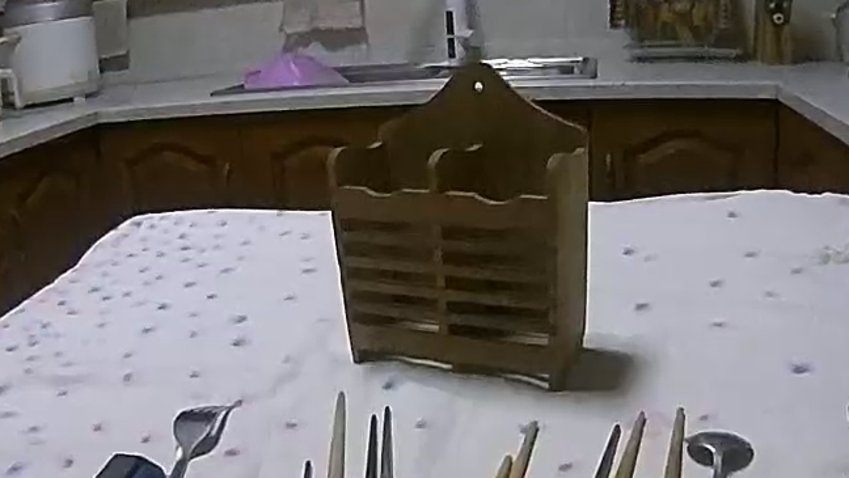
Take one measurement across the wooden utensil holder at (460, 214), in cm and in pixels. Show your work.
True span: about 18.9 cm
Edges: (455, 368), (461, 67)
Apparent span = sqrt((461 - 455)^2 + (368 - 67)^2) = 301 px
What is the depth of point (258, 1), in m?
2.040
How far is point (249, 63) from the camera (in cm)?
207.7
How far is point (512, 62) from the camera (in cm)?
190.2
